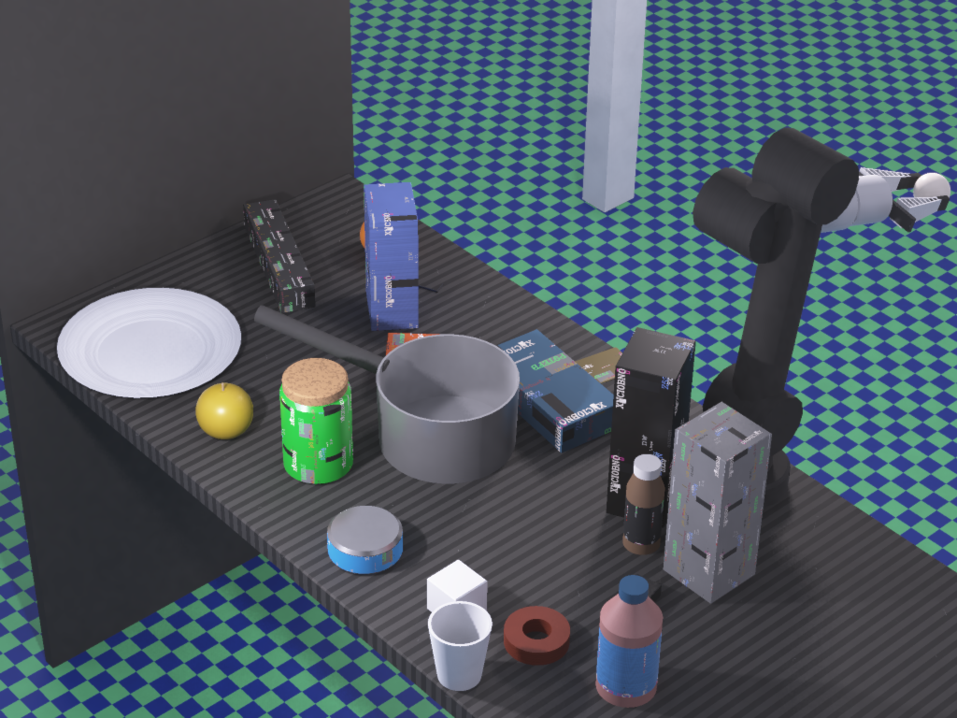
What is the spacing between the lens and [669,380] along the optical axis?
2.415 metres

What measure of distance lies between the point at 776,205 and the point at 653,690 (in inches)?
21.05

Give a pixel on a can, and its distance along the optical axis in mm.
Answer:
(364, 539), 2468 mm

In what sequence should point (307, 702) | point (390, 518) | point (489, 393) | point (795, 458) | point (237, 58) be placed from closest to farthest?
point (390, 518) → point (489, 393) → point (237, 58) → point (307, 702) → point (795, 458)

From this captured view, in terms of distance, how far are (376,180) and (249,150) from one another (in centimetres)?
127.8

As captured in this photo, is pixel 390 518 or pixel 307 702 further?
pixel 307 702

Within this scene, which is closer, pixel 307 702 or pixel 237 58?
pixel 237 58

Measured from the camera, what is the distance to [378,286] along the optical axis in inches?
110.03

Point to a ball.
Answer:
[931, 186]

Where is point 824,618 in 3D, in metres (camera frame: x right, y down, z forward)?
(0.381, 0.286, 2.428)

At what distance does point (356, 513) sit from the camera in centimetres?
250.3

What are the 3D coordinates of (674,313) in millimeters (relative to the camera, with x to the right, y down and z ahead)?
(348, -81, 3922)

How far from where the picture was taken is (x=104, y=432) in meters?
3.048

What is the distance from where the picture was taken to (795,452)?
3621 millimetres

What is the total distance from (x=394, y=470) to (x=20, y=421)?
23.62 inches

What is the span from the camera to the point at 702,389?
3750mm

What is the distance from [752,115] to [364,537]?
2.217 metres

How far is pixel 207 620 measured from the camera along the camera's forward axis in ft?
10.798

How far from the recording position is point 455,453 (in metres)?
2.571
